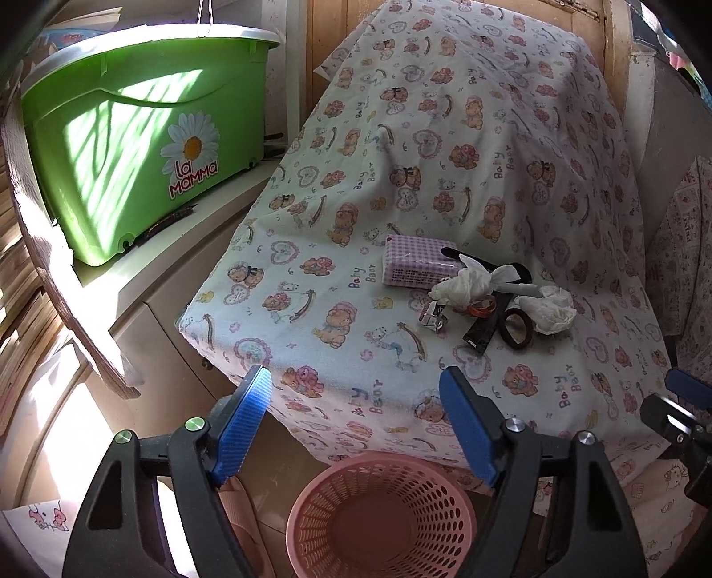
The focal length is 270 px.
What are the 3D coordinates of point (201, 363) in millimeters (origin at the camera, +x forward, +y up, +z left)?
(373, -106, 241)

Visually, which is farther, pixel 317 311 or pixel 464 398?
pixel 317 311

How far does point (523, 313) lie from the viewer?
0.699 ft

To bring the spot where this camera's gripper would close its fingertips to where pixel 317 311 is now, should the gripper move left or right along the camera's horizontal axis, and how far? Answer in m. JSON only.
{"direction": "left", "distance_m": 0.031}

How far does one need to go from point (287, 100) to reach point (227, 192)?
23.2 cm

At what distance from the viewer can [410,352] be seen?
199 mm

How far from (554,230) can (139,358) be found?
1.701ft

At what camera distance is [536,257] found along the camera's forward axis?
0.261 meters

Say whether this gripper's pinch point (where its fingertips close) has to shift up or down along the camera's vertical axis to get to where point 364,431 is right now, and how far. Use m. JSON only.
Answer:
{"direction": "down", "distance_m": 0.080}

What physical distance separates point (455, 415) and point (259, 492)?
0.539 m

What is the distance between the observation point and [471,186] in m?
0.263

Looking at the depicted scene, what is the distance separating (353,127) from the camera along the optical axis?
319 mm

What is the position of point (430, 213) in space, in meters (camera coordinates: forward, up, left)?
(0.285, 0.093, -0.084)

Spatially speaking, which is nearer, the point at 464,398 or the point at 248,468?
the point at 464,398

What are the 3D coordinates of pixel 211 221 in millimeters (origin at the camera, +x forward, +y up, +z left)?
(326, 103, 195)

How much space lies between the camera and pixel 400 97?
0.282 m

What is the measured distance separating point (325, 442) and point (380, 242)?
0.275 meters

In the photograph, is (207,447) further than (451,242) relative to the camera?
No

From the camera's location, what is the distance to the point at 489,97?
0.735 feet

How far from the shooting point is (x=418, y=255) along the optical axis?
241 millimetres

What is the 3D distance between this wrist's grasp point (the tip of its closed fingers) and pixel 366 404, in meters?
0.058

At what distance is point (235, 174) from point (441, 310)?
0.435 metres

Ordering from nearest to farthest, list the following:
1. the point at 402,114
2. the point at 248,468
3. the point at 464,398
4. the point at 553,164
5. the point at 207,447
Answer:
the point at 207,447 < the point at 464,398 < the point at 553,164 < the point at 402,114 < the point at 248,468

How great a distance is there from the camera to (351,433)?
25.3 centimetres

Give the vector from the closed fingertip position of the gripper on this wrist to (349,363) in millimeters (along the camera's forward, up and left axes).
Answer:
(60, -13, 3)

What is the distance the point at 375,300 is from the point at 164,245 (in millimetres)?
257

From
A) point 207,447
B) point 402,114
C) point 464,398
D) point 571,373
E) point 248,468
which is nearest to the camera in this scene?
point 207,447
